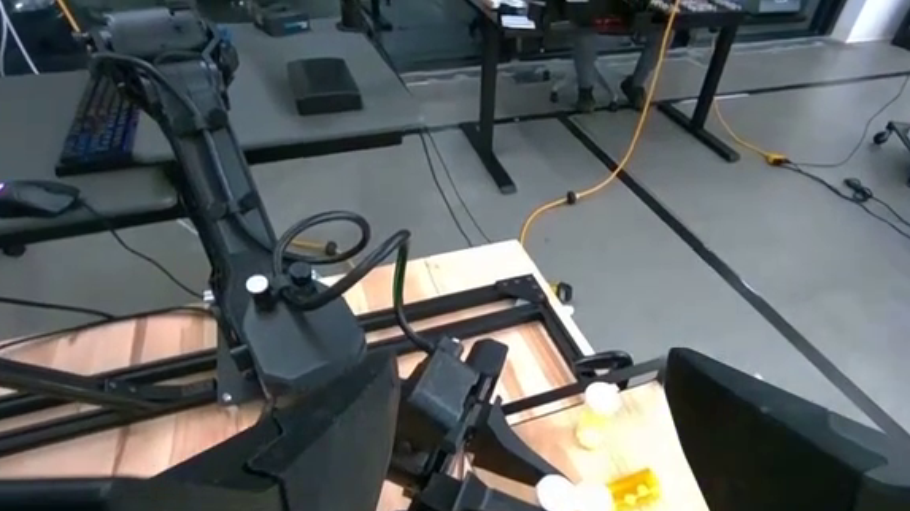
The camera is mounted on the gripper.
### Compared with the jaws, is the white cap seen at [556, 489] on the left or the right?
The white cap seen at [556, 489]? right.

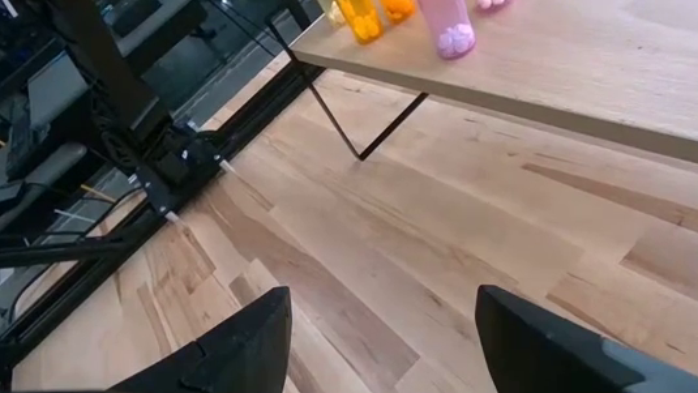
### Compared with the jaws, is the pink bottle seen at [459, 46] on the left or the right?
The pink bottle seen at [459, 46]? right.

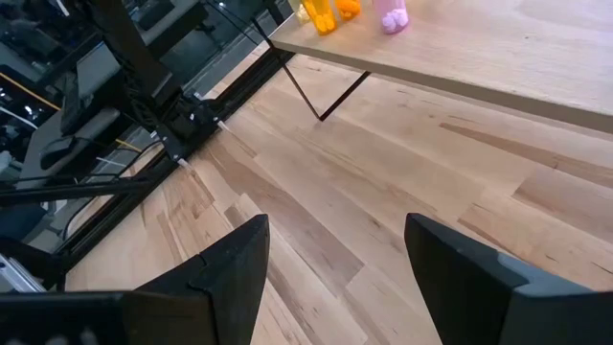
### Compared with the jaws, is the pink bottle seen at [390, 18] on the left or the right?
The pink bottle seen at [390, 18]? right.

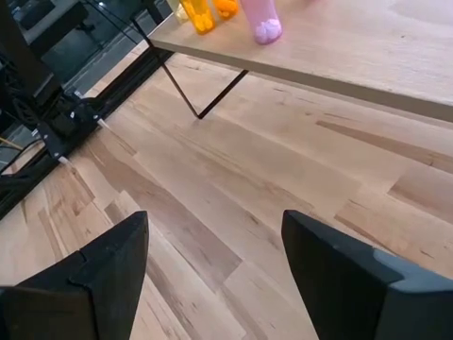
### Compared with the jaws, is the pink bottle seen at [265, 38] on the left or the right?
The pink bottle seen at [265, 38]? right.

